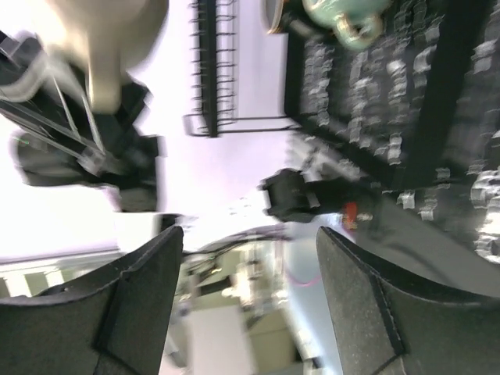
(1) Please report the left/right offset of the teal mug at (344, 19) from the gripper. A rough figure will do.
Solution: right: 114 millimeters
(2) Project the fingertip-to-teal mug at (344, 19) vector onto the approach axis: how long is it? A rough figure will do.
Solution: ~318 millimeters
